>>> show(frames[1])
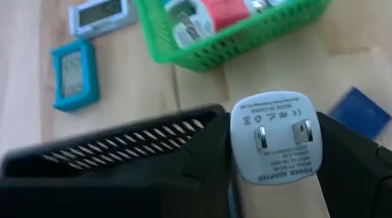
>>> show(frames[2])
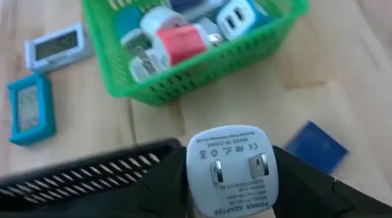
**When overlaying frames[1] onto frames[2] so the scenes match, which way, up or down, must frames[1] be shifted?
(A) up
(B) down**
(B)

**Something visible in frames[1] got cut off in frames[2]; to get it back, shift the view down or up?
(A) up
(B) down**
(B)

